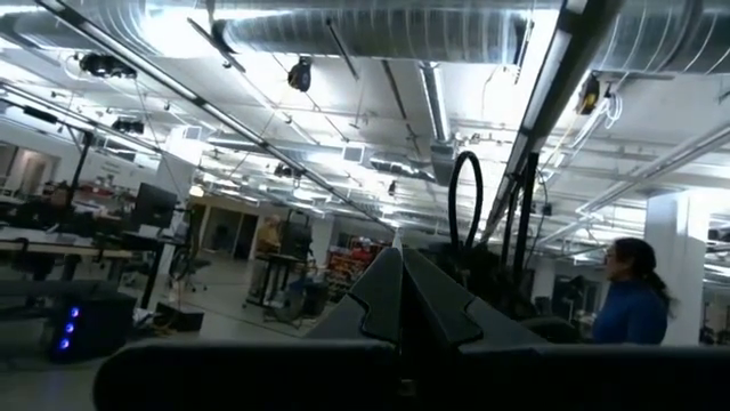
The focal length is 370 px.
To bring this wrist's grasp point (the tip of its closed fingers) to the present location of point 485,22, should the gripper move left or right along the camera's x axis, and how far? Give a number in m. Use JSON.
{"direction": "right", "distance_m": 0.626}

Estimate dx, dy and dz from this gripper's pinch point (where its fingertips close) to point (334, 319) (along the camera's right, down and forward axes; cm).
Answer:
(-1.6, 0.1, -4.4)

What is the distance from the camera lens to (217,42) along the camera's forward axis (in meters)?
2.65

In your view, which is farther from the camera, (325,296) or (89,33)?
(325,296)

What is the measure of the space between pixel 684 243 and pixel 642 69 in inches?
116.03

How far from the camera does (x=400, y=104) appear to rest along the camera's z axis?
3751mm

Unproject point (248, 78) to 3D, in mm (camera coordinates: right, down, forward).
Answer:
(-1221, -1332, 3764)

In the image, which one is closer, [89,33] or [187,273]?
[89,33]

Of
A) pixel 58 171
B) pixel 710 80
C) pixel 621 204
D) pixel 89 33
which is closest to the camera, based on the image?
pixel 710 80

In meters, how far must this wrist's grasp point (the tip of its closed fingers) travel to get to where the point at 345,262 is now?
4.85

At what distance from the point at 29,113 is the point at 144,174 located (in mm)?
1332

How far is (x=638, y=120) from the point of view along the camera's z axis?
3.22 m

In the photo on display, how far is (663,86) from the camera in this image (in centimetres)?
276.8

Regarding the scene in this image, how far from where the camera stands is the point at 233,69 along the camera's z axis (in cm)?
359.6

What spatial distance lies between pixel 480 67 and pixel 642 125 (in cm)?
168.6

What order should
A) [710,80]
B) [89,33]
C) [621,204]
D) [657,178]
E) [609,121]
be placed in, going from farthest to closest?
[621,204]
[657,178]
[609,121]
[89,33]
[710,80]

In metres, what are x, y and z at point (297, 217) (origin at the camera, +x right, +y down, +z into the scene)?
(-0.964, 0.123, 5.075)

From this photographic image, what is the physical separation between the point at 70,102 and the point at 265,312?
11.594 ft

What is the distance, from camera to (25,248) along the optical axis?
8.244 ft

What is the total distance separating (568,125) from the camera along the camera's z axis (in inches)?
131.50

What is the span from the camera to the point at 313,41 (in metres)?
2.40

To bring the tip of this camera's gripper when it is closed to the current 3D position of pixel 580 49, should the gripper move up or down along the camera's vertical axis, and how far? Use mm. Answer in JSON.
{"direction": "up", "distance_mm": 638}

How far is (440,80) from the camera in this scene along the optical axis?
3.06 metres

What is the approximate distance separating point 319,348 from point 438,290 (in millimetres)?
48

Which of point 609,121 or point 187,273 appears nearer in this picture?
point 609,121

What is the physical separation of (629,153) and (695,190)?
1.12 metres

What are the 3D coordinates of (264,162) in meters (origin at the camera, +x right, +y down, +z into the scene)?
(-1.457, -0.645, 5.205)
